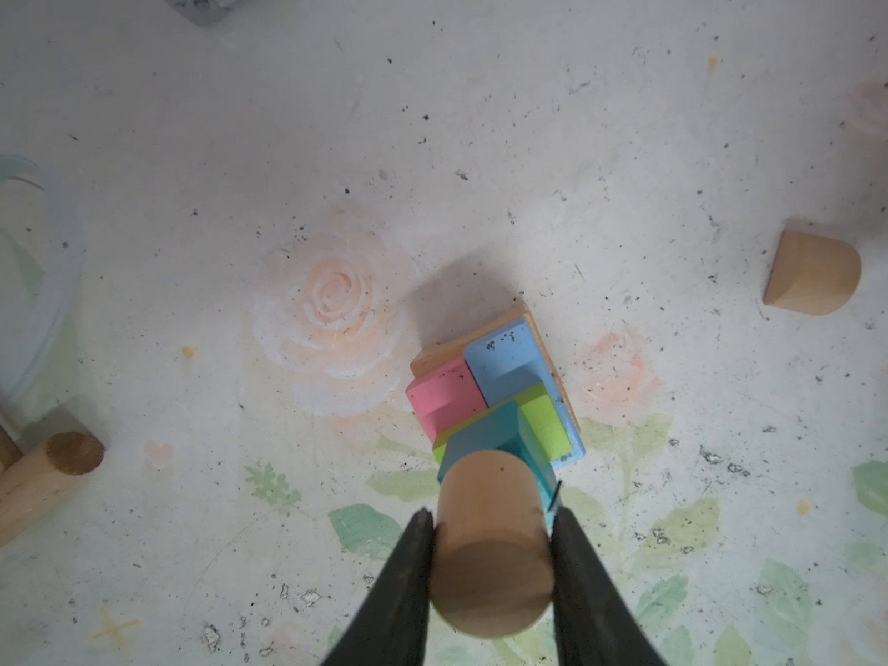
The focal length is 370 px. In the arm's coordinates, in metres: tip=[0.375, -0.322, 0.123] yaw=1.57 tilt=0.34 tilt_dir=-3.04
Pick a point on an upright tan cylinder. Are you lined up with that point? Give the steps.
Upright tan cylinder: at (491, 554)
Where the gripper would land: (491, 537)
Offset right in the picture ≈ 0.001 m
Offset up in the picture ≈ 0.005 m (measured in the arm's xy plane; from this camera angle, the point appears below the landing spot)
Picture right, in the arm's axes = (cos(yaw), sin(yaw)) = (cos(1.57), sin(1.57)) = (0.001, 1.000)
Picture up, in the arm's axes = (-sin(yaw), cos(yaw)) = (-1.000, 0.001)
Move = offset right * picture right + offset up * picture up = 0.001 * (0.001, 1.000) + 0.005 * (-1.000, 0.001) = (-0.005, 0.001) m
Target = tip + move = (0.375, -0.322) + (-0.005, 0.001) = (0.370, -0.321) m
Distance to move = sqrt((-0.005)^2 + 0.001^2) = 0.005 m
Lined up (within 0.02 m)? 0.005 < 0.02, so yes
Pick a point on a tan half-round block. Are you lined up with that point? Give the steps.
Tan half-round block: at (813, 273)
Where the gripper would land: (491, 537)
Offset right in the picture ≈ 0.146 m
Offset up in the picture ≈ 0.060 m
Picture right, in the arm's axes = (cos(yaw), sin(yaw)) = (cos(1.57), sin(1.57)) = (0.001, 1.000)
Picture up, in the arm's axes = (-sin(yaw), cos(yaw)) = (-1.000, 0.001)
Move = offset right * picture right + offset up * picture up = 0.146 * (0.001, 1.000) + 0.060 * (-1.000, 0.001) = (-0.060, 0.146) m
Target = tip + move = (0.375, -0.322) + (-0.060, 0.146) = (0.315, -0.176) m
Distance to move = sqrt((-0.060)^2 + 0.146^2) = 0.158 m
Lined up (within 0.02 m)? 0.158 >= 0.02, so no
